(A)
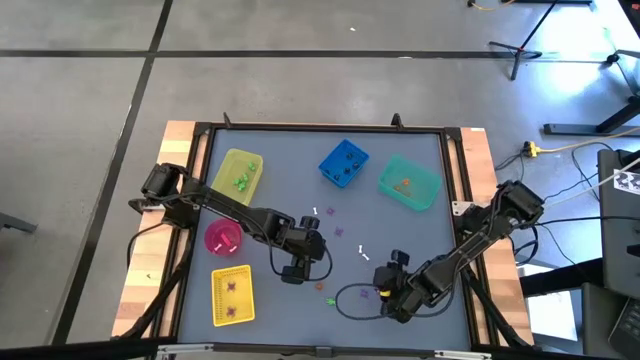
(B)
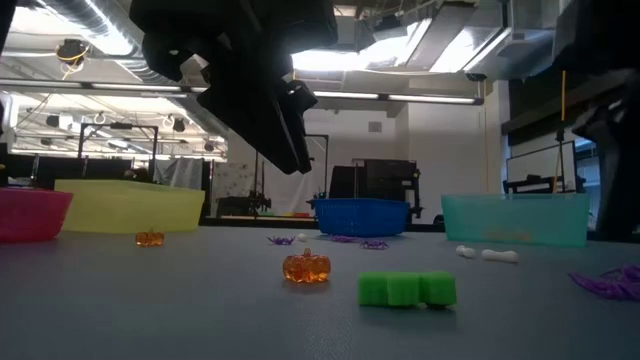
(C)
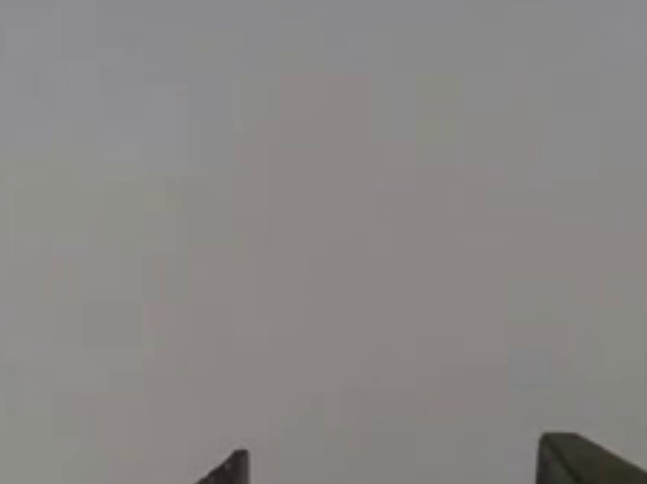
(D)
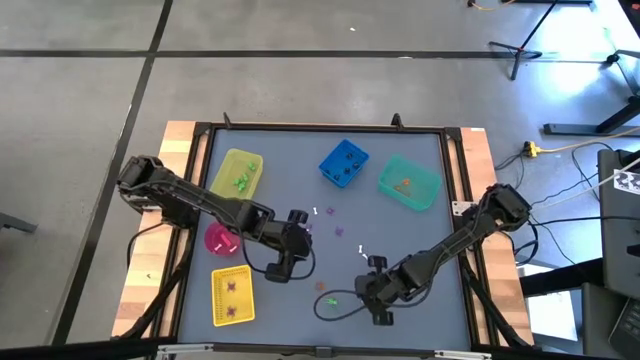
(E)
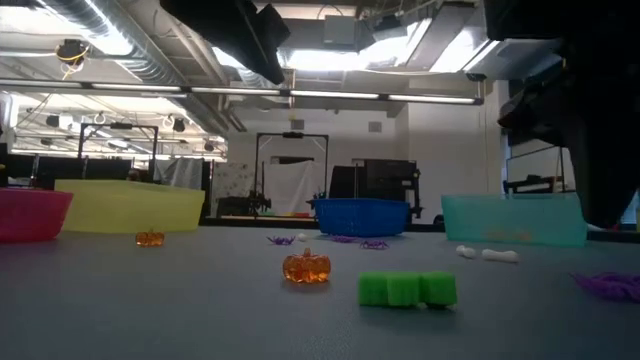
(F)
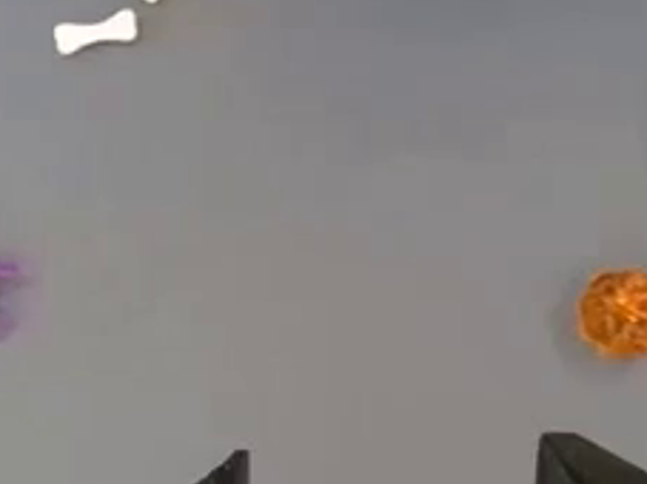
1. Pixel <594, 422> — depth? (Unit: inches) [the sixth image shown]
Roughly 9.4 in.
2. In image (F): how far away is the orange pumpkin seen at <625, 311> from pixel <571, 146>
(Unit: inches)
Roughly 2.1 in.
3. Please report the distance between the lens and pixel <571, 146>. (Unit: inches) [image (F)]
Roughly 10.5 in.
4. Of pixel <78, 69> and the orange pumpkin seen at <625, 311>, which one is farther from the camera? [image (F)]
Pixel <78, 69>.
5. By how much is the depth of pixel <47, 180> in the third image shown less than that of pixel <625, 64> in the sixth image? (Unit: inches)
3.5 in.
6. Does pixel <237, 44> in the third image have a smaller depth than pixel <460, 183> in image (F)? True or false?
True.
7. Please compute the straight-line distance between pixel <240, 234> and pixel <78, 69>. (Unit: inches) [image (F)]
Roughly 3.0 in.
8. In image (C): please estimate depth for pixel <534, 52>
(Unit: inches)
Roughly 7.3 in.
